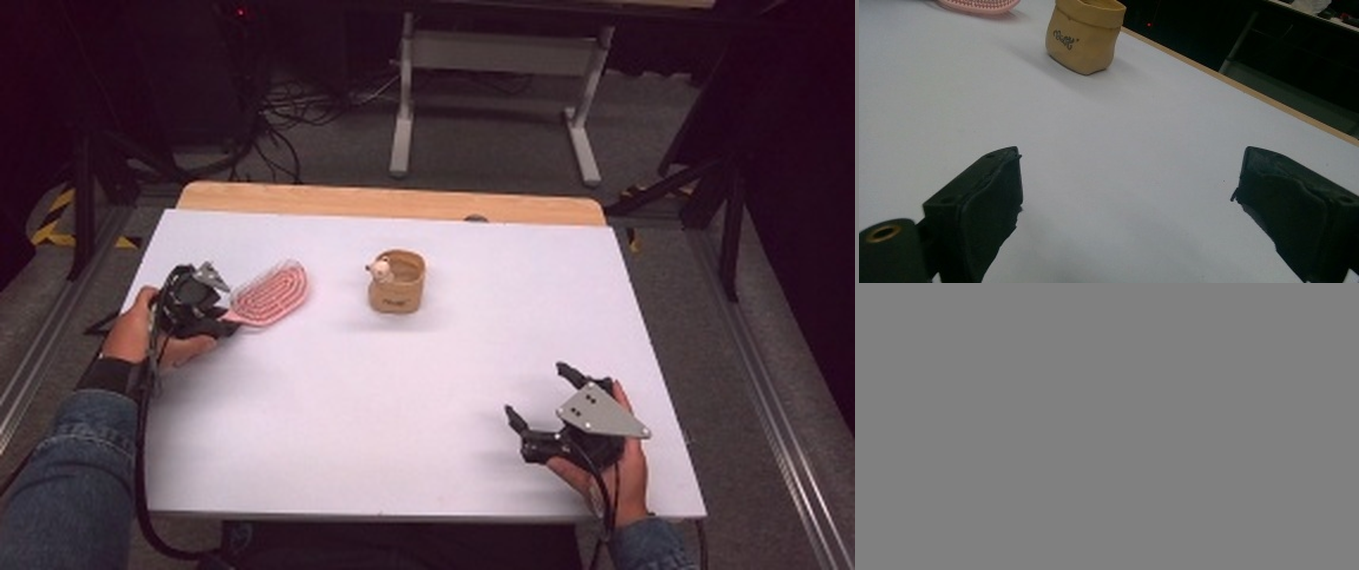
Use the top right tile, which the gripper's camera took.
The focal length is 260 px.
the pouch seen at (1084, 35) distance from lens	27.4 cm
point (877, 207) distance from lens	13.4 cm
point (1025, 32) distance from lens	36.3 cm
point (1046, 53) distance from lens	32.6 cm
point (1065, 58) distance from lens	29.7 cm
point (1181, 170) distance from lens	21.7 cm
